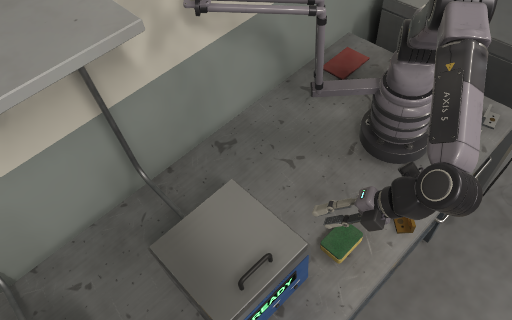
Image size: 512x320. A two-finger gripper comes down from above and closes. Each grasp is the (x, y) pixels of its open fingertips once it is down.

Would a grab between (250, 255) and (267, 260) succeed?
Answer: No

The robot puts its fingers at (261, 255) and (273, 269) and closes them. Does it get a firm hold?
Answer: Yes

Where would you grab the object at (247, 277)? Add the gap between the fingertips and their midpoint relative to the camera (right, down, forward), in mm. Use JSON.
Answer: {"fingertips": [[248, 262], [265, 283]], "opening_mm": 55, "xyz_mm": [1, 223, 779]}

